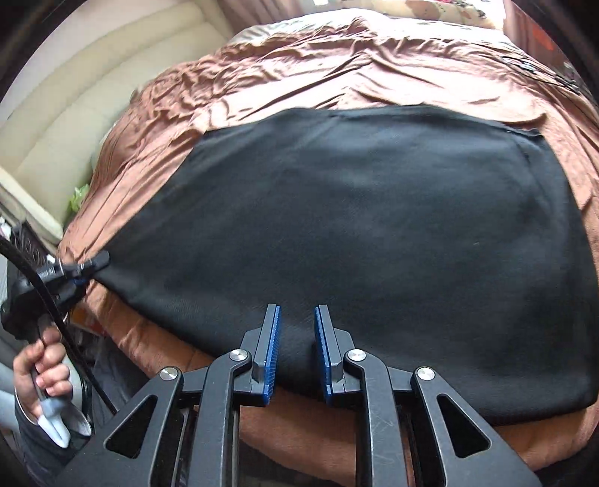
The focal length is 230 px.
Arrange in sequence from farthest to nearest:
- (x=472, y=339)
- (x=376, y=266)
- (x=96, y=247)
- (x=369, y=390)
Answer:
(x=96, y=247)
(x=376, y=266)
(x=472, y=339)
(x=369, y=390)

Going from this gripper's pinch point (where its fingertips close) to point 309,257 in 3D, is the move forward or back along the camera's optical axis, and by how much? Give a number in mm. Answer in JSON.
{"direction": "forward", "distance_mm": 30}

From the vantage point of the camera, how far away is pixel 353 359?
0.078m

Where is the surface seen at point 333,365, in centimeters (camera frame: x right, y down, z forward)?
(1.3, 3.9, 7.6)

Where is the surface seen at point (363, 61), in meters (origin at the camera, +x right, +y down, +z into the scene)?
(0.147, -0.422, 0.357)

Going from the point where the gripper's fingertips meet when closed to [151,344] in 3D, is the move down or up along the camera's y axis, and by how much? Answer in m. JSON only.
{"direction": "down", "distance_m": 0.047}

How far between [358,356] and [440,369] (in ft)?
0.204

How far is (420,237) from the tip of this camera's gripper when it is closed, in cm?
9.3

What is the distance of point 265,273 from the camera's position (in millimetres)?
165

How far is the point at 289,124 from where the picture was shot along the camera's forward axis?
24.9cm

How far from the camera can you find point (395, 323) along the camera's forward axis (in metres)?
0.121

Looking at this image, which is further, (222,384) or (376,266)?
(376,266)

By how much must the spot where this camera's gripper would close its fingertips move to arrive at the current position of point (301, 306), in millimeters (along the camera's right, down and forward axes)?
(2, -5, 15)

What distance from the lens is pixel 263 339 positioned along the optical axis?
92 millimetres

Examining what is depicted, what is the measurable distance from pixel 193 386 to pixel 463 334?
0.134 meters

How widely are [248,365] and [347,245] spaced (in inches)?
4.06

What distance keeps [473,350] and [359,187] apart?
13.9cm

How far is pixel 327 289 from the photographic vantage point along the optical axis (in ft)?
0.476

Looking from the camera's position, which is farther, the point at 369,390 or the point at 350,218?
the point at 350,218

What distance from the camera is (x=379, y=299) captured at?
130 mm

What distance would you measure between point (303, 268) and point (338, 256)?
2.5 centimetres

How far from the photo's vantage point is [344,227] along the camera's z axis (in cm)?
15.9

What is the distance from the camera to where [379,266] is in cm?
13.8

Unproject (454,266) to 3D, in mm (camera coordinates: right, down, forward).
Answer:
(97, 6, 119)

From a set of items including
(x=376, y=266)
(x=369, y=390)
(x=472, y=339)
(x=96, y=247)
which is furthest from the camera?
(x=96, y=247)

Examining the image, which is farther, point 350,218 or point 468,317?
point 350,218

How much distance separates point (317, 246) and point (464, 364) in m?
0.122
